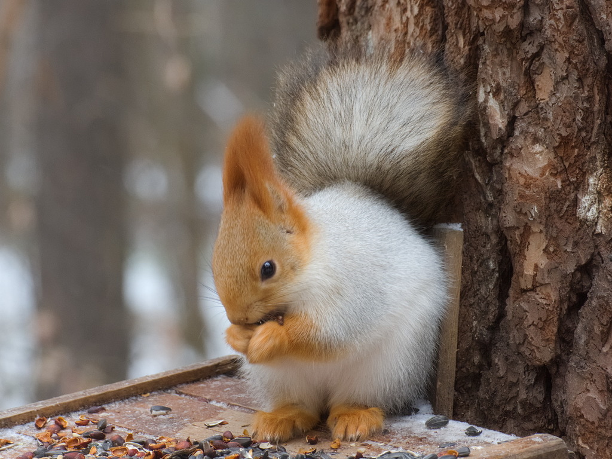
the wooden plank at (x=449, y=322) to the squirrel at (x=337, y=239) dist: 7.8 centimetres.
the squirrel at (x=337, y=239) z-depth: 52.3 centimetres.
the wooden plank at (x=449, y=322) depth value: 55.7 centimetres.
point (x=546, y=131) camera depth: 51.5 centimetres.
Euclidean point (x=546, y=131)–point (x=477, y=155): 4.5 centimetres.
